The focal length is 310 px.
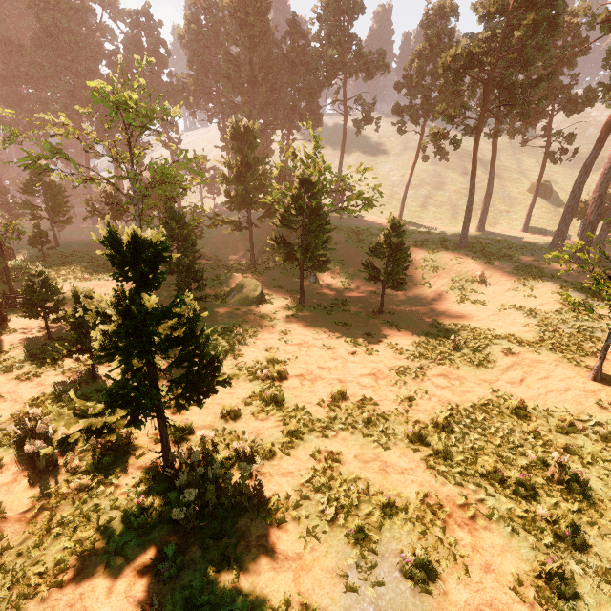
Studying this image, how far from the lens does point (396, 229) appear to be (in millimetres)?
18656

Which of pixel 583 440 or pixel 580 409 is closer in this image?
pixel 583 440

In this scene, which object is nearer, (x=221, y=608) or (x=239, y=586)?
(x=221, y=608)

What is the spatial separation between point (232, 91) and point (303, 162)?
91.2 feet

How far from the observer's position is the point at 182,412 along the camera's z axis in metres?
10.2

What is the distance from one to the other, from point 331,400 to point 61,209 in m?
35.4

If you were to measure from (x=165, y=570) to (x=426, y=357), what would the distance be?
479 inches

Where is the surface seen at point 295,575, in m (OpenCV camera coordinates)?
(-0.19, 5.04, 5.71)

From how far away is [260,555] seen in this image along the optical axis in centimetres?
602

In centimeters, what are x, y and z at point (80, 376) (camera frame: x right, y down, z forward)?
(-870, 275, 1182)

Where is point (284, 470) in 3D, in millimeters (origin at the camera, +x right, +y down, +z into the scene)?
(-562, 4306, 7988)

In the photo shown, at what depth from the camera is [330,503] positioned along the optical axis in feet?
23.0

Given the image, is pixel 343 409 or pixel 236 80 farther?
pixel 236 80

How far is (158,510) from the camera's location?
273 inches

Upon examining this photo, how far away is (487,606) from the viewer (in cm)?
532

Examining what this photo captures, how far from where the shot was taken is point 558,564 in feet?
18.4

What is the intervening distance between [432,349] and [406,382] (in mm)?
3733

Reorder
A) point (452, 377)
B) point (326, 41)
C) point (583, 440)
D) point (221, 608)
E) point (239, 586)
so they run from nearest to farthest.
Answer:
point (221, 608) < point (239, 586) < point (583, 440) < point (452, 377) < point (326, 41)

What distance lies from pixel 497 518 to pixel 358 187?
58.5 metres

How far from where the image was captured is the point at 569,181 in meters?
63.8

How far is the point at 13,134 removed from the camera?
57.7ft

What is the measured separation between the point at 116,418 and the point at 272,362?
7.18m

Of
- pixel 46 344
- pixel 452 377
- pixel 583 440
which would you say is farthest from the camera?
pixel 46 344
